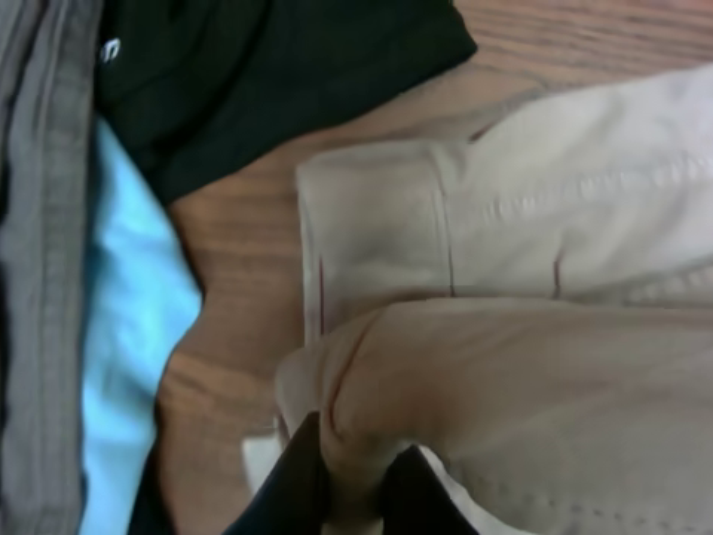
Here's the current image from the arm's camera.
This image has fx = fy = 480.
distance camera the point at (547, 342)
Round it. Roughly 15 cm
From this vantage point, how far off is the point at (538, 58)? Round it. Roughly 16 cm
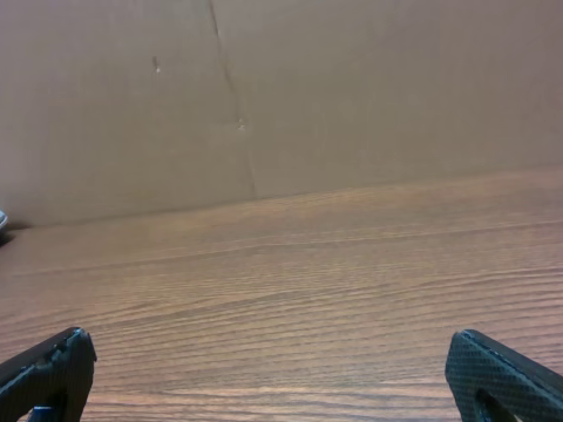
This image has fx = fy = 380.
distance camera the point at (338, 185)
Round it. Roughly 62 cm
From this vantage point, how far off is the point at (121, 144)? Round it. Roughly 61 cm
